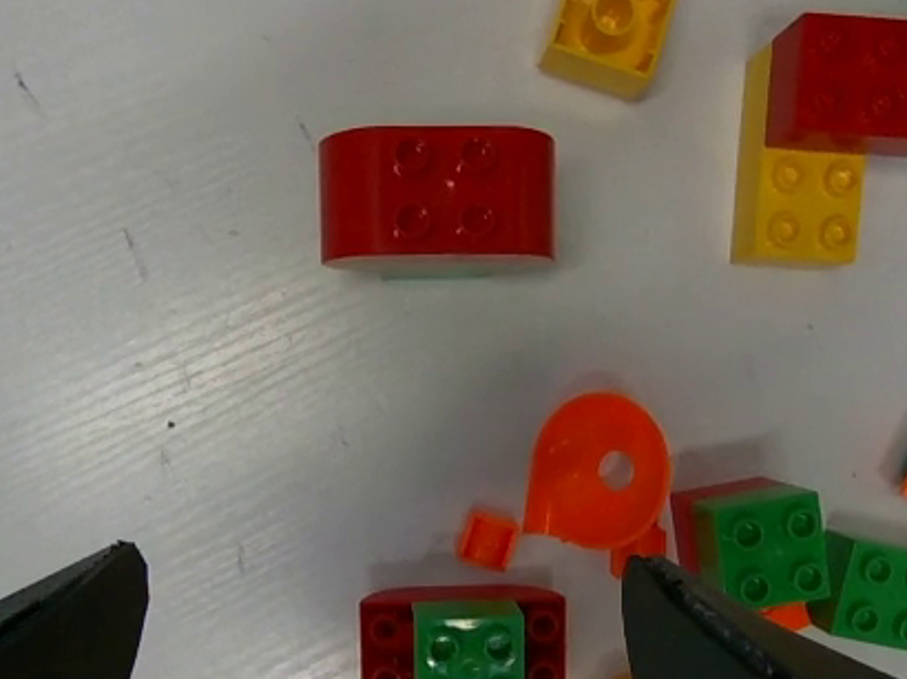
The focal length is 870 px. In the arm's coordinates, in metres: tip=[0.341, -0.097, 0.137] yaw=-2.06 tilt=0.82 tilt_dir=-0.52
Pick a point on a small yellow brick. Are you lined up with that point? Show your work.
Small yellow brick: at (618, 7)
Where the gripper would land, going straight down: (387, 494)
Gap right in the image ≈ 0.067 m
Gap up in the image ≈ 0.147 m
Image right, in the arm's axes = (cos(yaw), sin(yaw)) = (cos(-2.06), sin(-2.06)) = (-0.470, -0.883)
Image up, in the arm's axes = (-sin(yaw), cos(yaw)) = (0.883, -0.470)
Move = gap right × image right + gap up × image up = 0.067 × (-0.470, -0.883) + 0.147 × (0.883, -0.470) = (0.098, -0.128) m
Goal = tip + move = (0.341, -0.097) + (0.098, -0.128) = (0.439, -0.225) m
Length of the move = √(0.098² + (-0.128)²) = 0.161 m
Lined up (within 0.02 m)? 0.161 ≥ 0.02, so no
